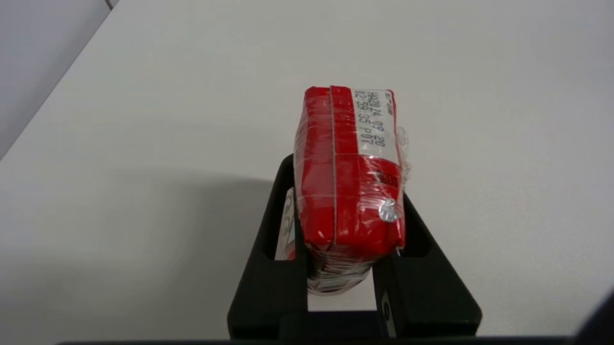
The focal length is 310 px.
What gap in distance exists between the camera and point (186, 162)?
17.9 centimetres

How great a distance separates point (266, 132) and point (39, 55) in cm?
15.7

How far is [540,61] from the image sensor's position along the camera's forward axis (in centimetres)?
22.8

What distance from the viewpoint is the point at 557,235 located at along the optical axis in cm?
16.8

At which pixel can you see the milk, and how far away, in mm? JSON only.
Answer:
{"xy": [348, 167], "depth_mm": 90}

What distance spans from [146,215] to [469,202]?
17.8 cm

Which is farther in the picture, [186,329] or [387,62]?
[387,62]

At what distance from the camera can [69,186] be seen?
6.66 inches

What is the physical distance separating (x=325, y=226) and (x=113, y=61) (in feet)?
0.69

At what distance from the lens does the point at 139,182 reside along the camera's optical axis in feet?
0.56

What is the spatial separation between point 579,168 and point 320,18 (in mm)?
203

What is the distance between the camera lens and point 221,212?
167 mm

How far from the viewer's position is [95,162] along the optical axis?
0.18m

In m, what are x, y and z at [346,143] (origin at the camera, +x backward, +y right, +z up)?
(-0.094, 0.010, 0.010)

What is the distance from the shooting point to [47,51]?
203 mm

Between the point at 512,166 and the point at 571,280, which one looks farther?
the point at 512,166

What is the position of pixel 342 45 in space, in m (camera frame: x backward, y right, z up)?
(-0.226, 0.023, 0.097)

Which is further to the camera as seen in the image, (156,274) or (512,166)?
(512,166)
